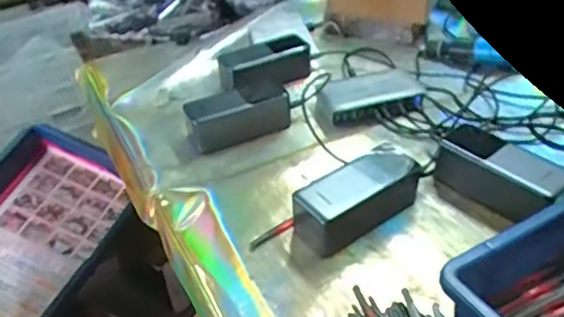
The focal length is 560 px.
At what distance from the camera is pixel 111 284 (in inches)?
39.28

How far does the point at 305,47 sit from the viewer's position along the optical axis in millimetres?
786

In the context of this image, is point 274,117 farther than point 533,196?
Yes

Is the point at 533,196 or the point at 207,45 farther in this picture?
the point at 207,45

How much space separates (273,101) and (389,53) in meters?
0.272

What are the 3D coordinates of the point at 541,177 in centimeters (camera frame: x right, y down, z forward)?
(24.7, 1.8, 53.2)

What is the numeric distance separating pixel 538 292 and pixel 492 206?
12.8 centimetres

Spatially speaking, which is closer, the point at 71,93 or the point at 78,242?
the point at 78,242

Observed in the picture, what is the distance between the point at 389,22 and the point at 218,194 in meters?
0.420

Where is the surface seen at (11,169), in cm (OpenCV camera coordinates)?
(-49.3, 2.1, 102.2)

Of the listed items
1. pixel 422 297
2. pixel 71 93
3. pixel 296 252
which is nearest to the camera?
pixel 422 297

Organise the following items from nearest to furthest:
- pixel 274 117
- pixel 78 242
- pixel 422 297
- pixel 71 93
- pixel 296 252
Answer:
pixel 422 297 → pixel 296 252 → pixel 274 117 → pixel 78 242 → pixel 71 93

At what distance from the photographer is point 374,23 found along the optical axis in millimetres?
862

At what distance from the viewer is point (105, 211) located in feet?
3.504

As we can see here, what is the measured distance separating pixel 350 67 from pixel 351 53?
0.136 ft

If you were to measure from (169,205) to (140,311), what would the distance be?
1.615 feet

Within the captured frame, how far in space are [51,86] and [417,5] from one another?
91.2 cm

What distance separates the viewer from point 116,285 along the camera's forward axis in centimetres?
99.7

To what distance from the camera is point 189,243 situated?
0.579 meters

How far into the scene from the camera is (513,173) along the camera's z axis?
0.538 m

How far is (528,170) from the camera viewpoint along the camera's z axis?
21.32 inches

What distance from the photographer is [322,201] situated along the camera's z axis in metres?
0.518

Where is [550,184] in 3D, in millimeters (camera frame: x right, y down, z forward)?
(251, 24, 525)
